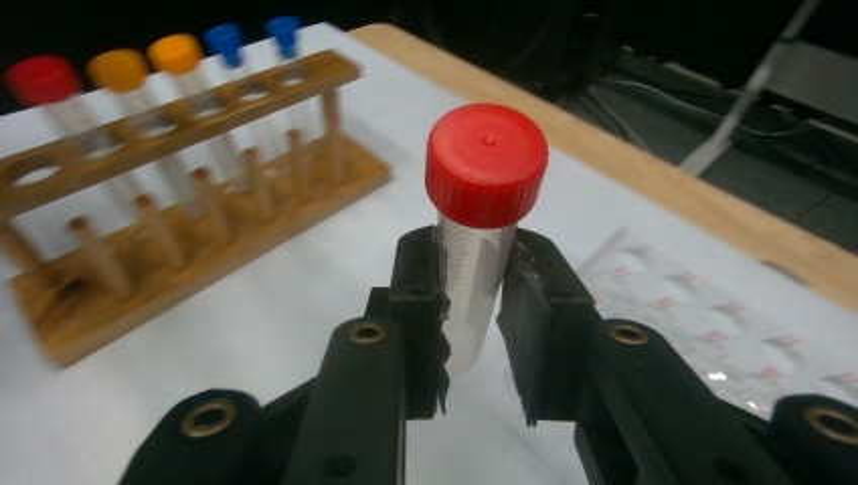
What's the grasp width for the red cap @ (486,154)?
About 1.6 centimetres

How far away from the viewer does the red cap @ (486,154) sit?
About 5.9 centimetres

